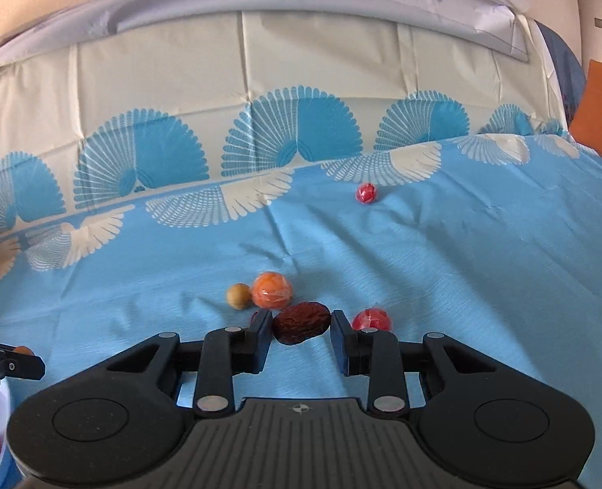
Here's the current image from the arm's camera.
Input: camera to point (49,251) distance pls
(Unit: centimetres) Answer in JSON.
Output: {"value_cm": 40.4}
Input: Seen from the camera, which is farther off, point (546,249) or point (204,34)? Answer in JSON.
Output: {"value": "point (204,34)"}
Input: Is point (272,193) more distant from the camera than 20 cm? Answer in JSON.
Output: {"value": true}
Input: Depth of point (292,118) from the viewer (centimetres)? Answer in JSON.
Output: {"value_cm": 50.7}
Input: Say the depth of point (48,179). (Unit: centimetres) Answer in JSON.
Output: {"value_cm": 41.1}
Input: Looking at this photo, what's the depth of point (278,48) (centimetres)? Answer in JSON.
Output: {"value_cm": 45.2}
